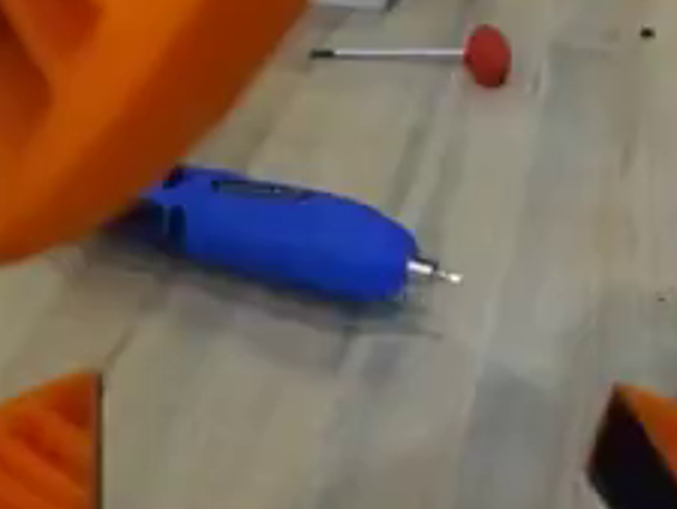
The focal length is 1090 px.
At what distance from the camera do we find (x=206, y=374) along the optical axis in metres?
0.463

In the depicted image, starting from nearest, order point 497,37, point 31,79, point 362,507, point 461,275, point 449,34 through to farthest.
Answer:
point 31,79 < point 362,507 < point 461,275 < point 497,37 < point 449,34

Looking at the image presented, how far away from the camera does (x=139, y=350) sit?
18.58 inches

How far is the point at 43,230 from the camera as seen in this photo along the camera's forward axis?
0.120 m

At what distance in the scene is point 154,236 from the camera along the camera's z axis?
524 millimetres

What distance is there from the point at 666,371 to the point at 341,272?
0.140 meters

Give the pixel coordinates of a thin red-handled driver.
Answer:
[422, 52]

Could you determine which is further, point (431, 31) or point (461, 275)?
point (431, 31)

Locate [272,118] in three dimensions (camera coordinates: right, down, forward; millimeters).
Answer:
(-41, -81, 683)

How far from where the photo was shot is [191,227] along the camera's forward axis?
51.1cm

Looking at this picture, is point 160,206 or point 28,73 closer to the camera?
point 28,73

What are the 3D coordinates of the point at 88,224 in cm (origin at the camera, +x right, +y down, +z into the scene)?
(-2.8, -0.4, 12.4)

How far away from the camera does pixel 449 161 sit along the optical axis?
65.0 cm

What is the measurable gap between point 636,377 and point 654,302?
0.205 feet

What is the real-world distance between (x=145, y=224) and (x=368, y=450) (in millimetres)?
164

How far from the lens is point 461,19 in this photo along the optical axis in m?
0.840

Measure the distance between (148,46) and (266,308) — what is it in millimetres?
405

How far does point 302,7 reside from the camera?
0.118 meters
